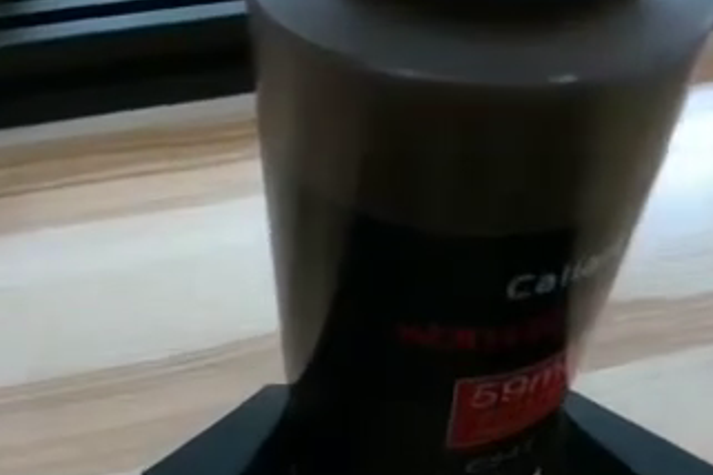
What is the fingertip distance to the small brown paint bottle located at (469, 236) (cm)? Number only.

5.7

